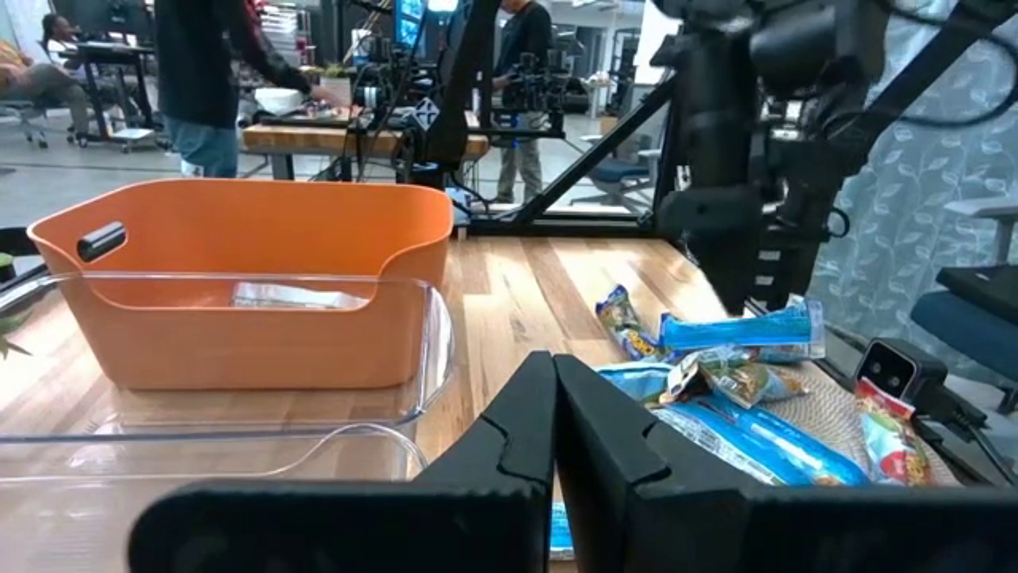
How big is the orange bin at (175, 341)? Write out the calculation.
Physical size: about 24.1 cm
Edges: (62, 284), (439, 284)
Size in pixels = 439 - 62 = 377 px
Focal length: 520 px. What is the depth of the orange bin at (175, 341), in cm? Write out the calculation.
Distance = focal length * physical size / size in pixels = 520 * 24.1 / 377 = 33.2 cm
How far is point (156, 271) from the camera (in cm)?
45.6
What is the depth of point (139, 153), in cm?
380.1
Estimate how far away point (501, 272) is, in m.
0.627
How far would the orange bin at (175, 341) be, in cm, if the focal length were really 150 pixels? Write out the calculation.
Distance = focal length * physical size / size in pixels = 150 * 24.1 / 377 = 9.6 cm
